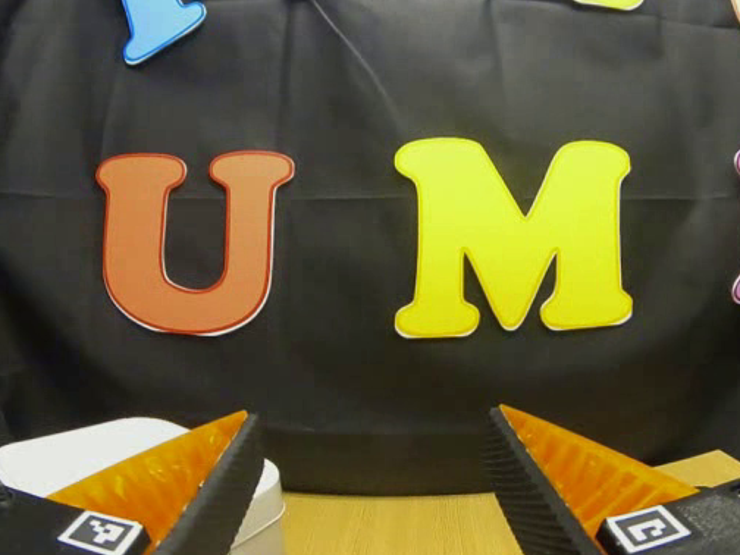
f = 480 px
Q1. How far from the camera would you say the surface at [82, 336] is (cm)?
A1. 66.1 cm

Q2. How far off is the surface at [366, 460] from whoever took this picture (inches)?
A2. 26.8 in

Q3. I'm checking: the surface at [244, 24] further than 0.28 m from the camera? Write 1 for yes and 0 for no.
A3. 1

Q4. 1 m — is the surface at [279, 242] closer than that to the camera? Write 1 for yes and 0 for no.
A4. 1

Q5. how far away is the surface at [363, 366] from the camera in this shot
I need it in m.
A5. 0.662 m

